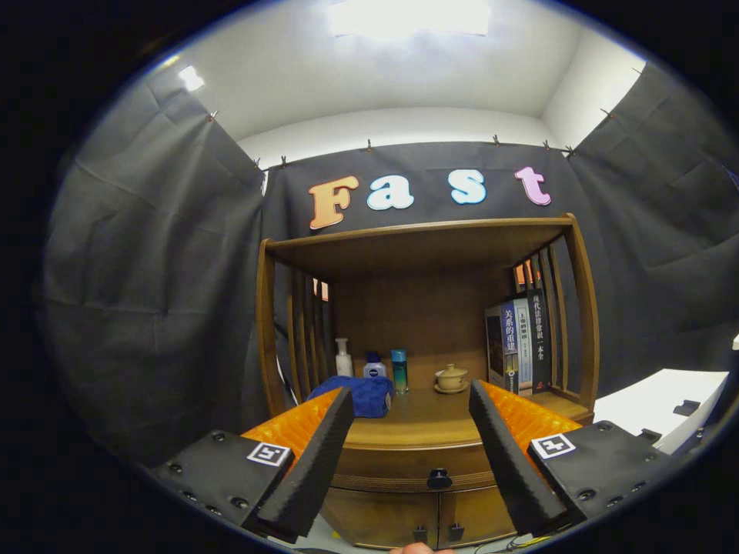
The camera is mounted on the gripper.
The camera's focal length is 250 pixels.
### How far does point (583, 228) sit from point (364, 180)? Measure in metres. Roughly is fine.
1.5

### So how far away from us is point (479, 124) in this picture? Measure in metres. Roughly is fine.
1.9

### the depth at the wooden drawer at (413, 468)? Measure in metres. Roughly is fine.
0.3

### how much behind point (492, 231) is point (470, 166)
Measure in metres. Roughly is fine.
1.0

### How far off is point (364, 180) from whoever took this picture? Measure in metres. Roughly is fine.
1.6

